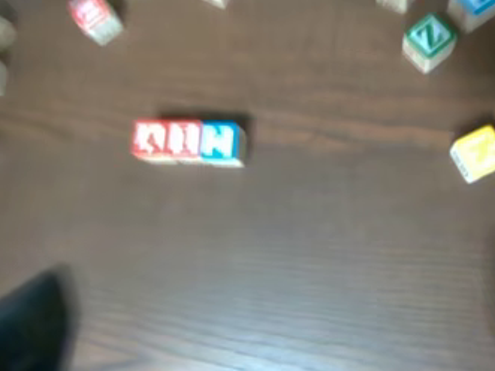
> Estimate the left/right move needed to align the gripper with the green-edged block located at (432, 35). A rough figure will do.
About 0.12m to the right.
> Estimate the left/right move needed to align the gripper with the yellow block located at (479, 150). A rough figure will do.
About 0.15m to the right.
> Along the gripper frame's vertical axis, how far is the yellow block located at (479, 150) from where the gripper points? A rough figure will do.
It's 0.09m down.
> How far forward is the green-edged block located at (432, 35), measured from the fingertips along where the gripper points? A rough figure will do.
0.30m along the approach axis.
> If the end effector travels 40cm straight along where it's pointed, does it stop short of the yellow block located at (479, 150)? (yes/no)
no
